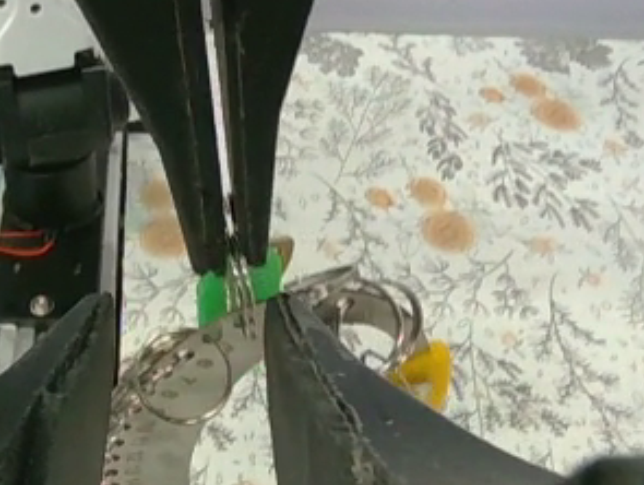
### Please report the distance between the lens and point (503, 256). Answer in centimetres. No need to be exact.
Maybe 63 cm.

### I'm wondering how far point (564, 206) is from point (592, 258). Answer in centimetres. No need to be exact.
~5 cm

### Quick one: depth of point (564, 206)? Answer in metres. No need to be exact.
Maybe 0.67 m.

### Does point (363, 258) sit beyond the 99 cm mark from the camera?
No.

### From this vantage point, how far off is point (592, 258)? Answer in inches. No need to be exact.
Looks like 25 in.

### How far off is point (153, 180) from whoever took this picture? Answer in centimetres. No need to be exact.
About 63 cm.

